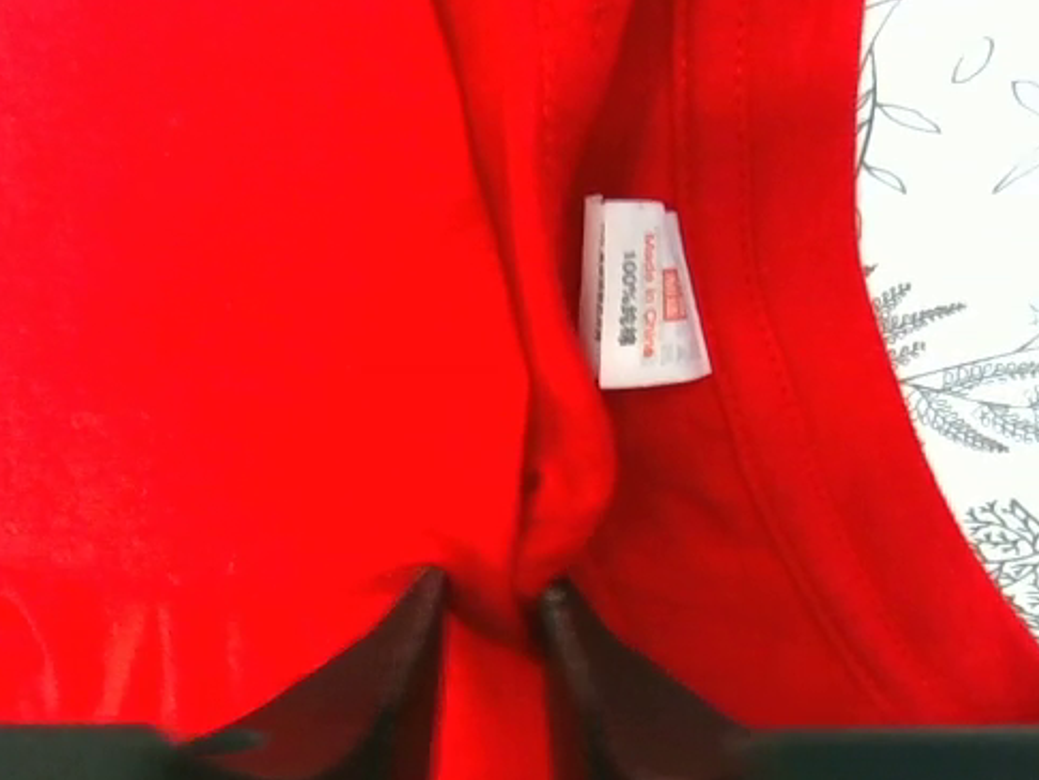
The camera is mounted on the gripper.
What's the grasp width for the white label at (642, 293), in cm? I'd say 1.7cm.
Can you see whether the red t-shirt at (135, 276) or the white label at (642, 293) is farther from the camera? The red t-shirt sits farther back.
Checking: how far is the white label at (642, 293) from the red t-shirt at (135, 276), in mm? approx 85mm
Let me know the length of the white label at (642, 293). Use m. Roughly 0.027m.
